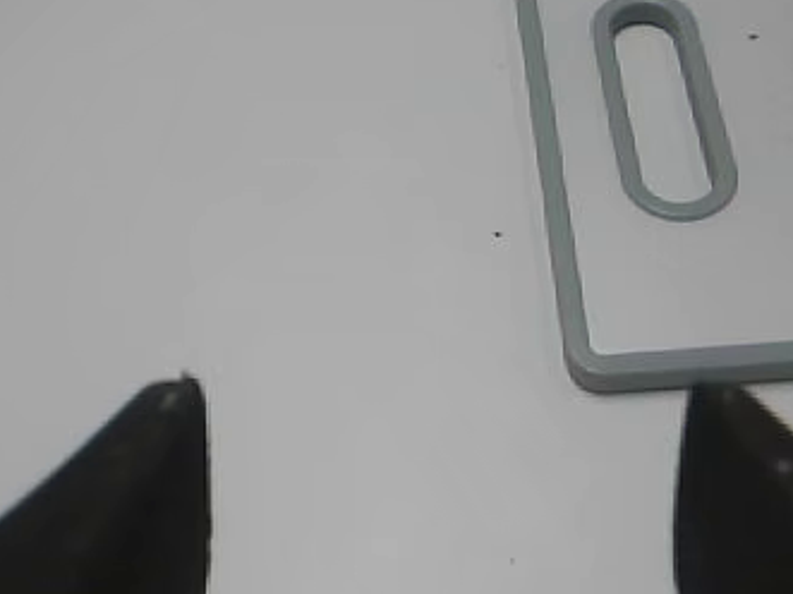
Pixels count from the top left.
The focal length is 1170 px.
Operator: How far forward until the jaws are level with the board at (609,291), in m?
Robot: About 0.247 m
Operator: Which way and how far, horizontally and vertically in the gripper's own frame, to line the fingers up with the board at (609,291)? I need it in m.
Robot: Right: 0.058 m; down: 0.104 m
